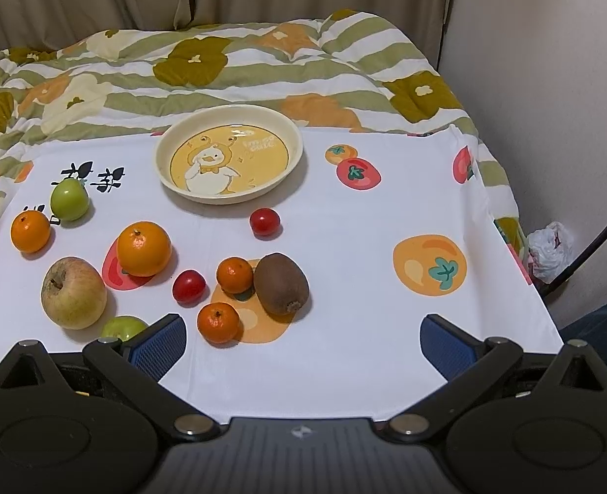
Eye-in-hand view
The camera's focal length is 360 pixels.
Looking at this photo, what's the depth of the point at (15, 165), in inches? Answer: Looks like 30.8in.
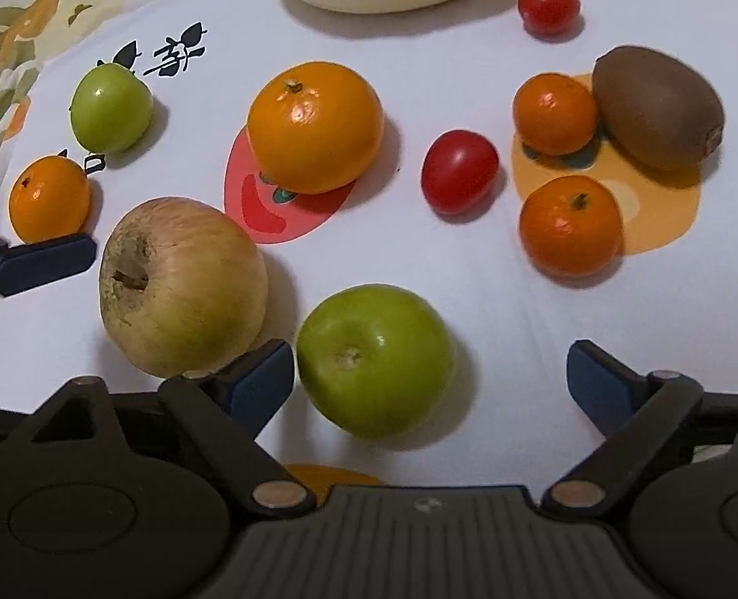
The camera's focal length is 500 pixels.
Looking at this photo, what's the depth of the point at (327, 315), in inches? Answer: Looks like 6.5in.
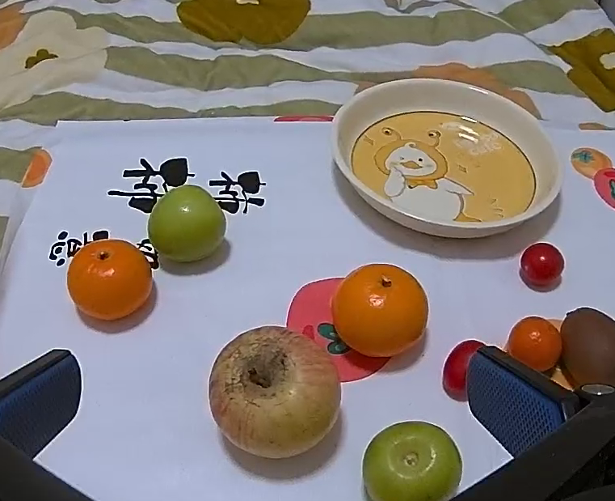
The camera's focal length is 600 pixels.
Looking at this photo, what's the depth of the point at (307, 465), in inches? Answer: Looks like 13.3in.
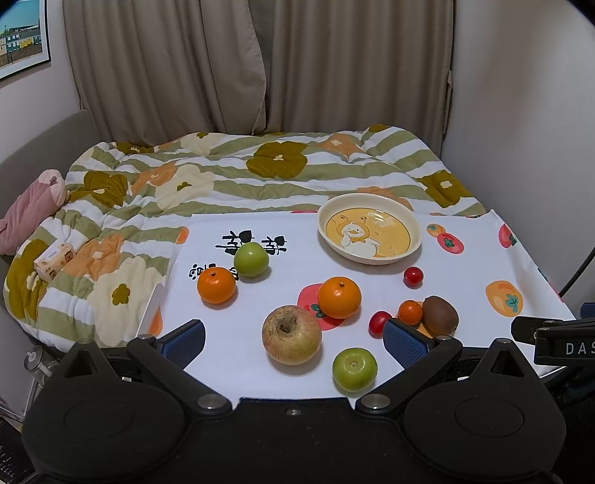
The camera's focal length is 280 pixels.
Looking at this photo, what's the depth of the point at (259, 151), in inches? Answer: Looks like 46.5in.
